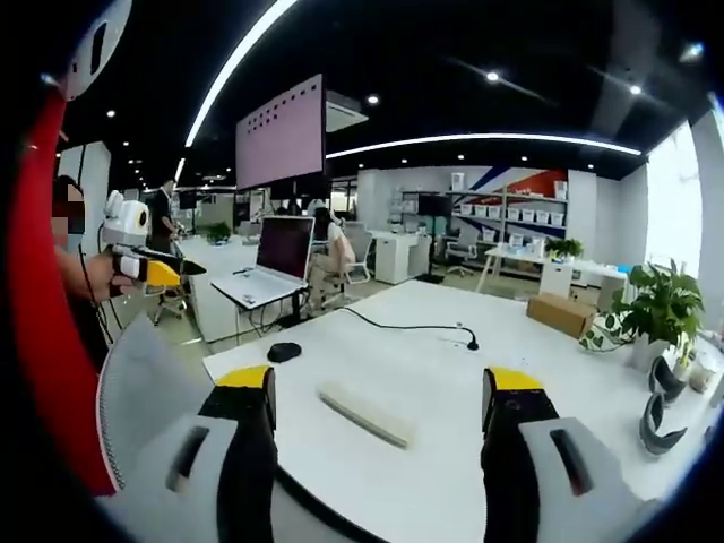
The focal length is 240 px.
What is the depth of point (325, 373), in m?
0.54
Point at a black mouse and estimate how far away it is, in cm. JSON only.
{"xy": [279, 353], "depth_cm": 56.6}
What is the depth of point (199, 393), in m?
1.13
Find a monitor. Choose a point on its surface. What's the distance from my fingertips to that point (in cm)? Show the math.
Where the fingertips would meet: pixel (395, 360), depth ≈ 12.8 cm
Monitor: pixel (285, 242), depth ≈ 90.1 cm
Forward = object depth - fingertip depth = 90.1 - 12.8 = 77.3 cm
Right of the fingertips ≈ -36.7 cm
Down from the fingertips ≈ -13.8 cm
Total distance = √(forward² + right² + down²) = √(77.3² + (-36.7)² + (-13.8)²) = 86.7 cm
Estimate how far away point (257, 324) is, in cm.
225.4
